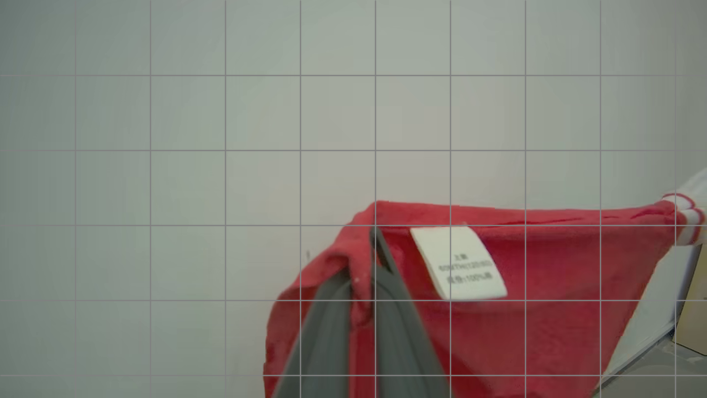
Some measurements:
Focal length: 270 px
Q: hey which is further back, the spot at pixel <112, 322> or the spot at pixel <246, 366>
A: the spot at pixel <246, 366>
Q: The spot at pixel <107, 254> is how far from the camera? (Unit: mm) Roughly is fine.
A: 218 mm
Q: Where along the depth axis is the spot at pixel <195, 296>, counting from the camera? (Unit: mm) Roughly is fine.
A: 247 mm
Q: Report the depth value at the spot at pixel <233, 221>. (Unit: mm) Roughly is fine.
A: 268 mm
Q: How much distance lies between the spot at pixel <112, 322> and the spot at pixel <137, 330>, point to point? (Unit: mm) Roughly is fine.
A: 21 mm
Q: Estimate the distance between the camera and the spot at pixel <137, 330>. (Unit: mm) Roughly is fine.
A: 237 mm
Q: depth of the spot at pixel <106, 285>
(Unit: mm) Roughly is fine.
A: 224 mm
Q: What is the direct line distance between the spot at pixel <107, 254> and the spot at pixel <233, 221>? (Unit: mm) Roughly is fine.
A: 101 mm
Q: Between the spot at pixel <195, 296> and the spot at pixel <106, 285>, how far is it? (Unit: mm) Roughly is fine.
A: 71 mm
